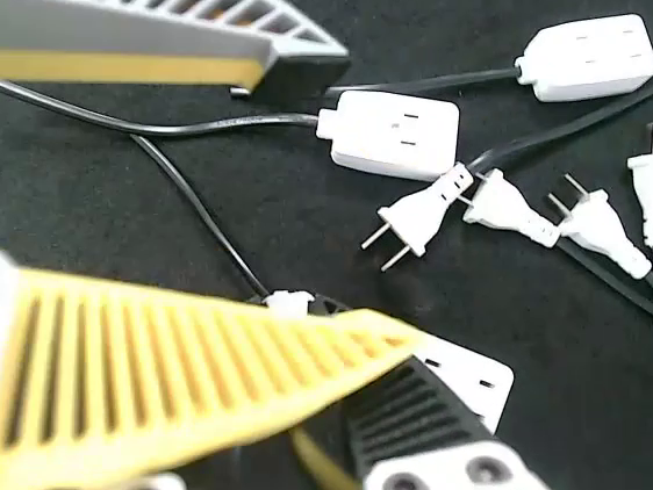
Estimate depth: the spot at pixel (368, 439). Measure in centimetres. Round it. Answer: 8cm.
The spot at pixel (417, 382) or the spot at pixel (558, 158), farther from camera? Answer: The spot at pixel (558, 158).
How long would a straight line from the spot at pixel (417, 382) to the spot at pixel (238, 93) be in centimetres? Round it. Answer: 17cm.
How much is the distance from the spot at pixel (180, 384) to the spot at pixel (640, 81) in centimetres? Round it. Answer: 24cm.
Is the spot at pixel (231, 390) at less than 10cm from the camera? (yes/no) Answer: Yes.
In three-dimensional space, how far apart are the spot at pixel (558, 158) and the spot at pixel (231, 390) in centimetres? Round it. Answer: 21cm.
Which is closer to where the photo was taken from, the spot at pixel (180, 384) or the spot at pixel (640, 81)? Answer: The spot at pixel (180, 384).
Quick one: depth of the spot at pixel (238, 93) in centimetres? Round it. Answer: 23cm.
